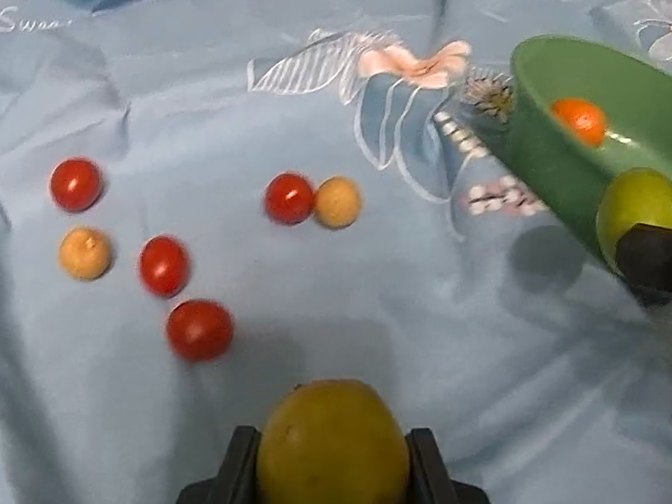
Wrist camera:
Let's figure out how wide the red tomato seen at 198,329 is.
2.9 centimetres.
Along the viewing direction, how far away is the green bowl?
31.8 centimetres.
Which is nearer to the camera, would you say: the red tomato seen at 198,329 or the yellow-green fruit seen at 331,463?
The yellow-green fruit.
